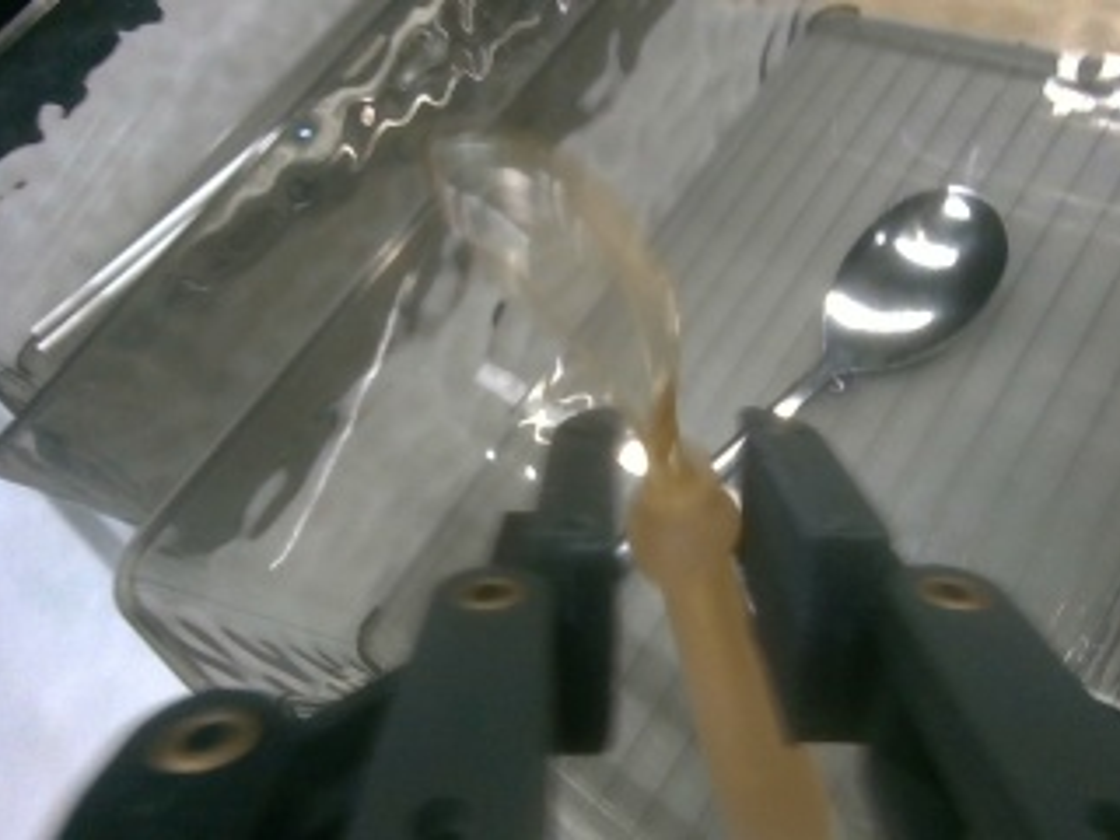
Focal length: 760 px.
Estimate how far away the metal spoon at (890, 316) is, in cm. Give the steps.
Physical size: about 2.9 cm
Opposite edges: (841, 267), (925, 351)
Size in pixels = sqrt((925 - 841)^2 + (351 - 267)^2) = 119 px
Depth = focal length * physical size / size in pixels = 760 * 2.9 / 119 = 18.5 cm
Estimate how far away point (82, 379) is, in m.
0.171
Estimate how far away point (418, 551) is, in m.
0.210
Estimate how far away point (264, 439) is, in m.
0.153
